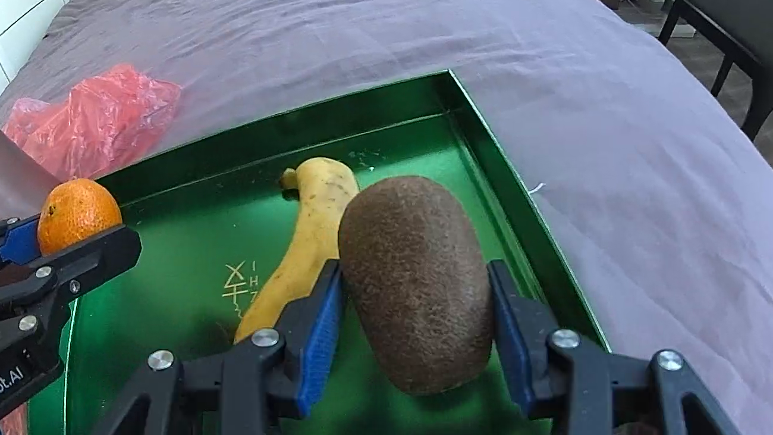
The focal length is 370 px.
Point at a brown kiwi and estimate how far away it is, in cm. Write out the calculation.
Position in the image: (410, 252)
Edge pixels: (354, 303), (484, 263)
Size in the image = √((484 − 354)² + (303 − 263)²) = 136 px
True size ≈ 4.1 cm
Depth = focal length × true size ÷ size in the image = 370 × 4.1 ÷ 136 = 11.2 cm
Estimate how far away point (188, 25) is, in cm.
43.9
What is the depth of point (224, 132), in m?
0.212
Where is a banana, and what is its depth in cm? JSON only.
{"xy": [327, 185], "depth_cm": 17.2}
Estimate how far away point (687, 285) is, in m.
0.137
